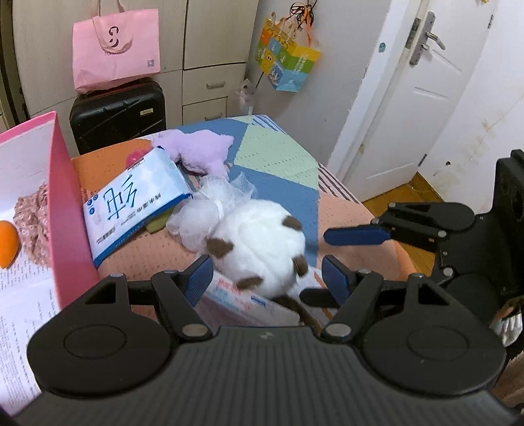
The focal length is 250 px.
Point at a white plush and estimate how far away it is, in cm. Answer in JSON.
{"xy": [264, 250], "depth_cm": 17.3}
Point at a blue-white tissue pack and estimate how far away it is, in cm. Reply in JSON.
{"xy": [151, 185], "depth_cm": 21.1}
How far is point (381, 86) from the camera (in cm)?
67.1
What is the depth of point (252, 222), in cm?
17.9
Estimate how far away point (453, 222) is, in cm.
14.8
